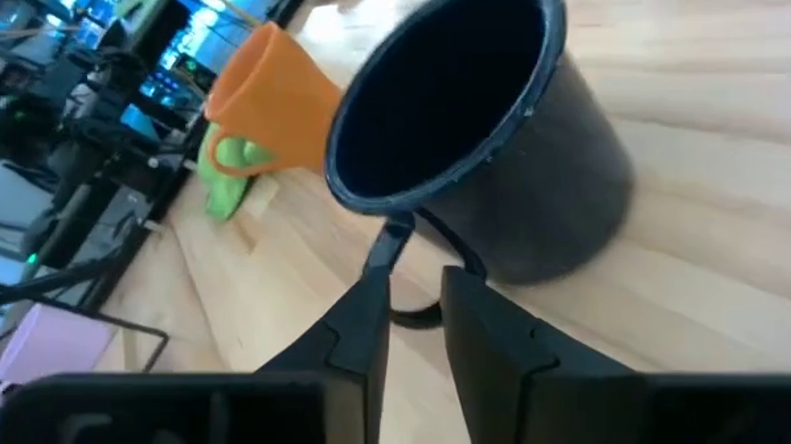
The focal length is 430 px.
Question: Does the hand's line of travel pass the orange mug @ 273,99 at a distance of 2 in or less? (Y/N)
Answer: N

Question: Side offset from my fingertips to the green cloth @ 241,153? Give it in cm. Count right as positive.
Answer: -15.6

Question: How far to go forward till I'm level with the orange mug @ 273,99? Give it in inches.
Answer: 8.6

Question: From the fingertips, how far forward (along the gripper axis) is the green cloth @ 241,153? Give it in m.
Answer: 0.340

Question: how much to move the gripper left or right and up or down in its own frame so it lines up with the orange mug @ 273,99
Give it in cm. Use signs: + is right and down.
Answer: (-8.8, -2.1)

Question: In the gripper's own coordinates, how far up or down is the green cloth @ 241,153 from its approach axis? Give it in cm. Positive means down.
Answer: 4.7

